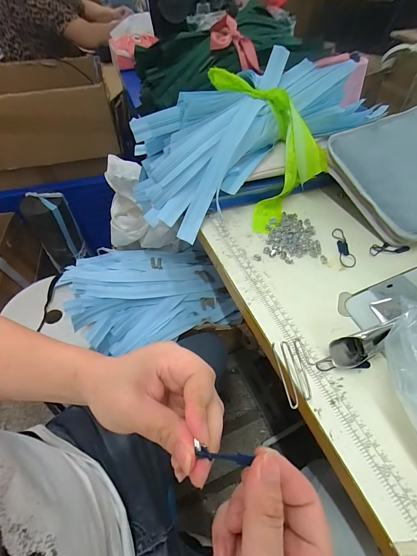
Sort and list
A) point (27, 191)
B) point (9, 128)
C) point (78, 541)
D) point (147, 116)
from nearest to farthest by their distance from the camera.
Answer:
point (78, 541) < point (147, 116) < point (9, 128) < point (27, 191)

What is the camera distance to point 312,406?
0.318 metres

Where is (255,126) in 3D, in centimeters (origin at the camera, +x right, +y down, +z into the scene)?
(8.5, -27.3, 50.1)

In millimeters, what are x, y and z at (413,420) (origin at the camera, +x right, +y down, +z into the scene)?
(186, 129, 251)

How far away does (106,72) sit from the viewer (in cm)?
92.9

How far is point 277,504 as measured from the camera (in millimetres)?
168

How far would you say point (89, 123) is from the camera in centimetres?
87.0

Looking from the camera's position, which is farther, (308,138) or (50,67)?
(50,67)

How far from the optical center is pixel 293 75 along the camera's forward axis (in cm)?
54.9

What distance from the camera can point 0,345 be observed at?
28.4 centimetres

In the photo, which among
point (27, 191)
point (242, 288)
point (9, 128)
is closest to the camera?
point (242, 288)

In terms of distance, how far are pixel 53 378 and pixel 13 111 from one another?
87.9 cm

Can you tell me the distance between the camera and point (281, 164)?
51.7 cm

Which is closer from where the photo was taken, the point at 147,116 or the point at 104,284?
the point at 147,116

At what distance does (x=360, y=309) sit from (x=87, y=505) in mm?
412

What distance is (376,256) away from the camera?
451 mm

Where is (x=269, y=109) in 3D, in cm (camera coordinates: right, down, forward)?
(11.3, -31.1, 51.1)

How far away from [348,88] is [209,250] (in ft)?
1.506

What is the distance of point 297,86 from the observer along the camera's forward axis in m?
0.535

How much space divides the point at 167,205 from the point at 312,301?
28.8 centimetres

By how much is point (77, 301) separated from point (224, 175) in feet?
1.312

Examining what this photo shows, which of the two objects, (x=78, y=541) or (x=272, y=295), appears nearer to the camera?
(x=78, y=541)

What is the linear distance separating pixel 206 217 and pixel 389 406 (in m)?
0.389
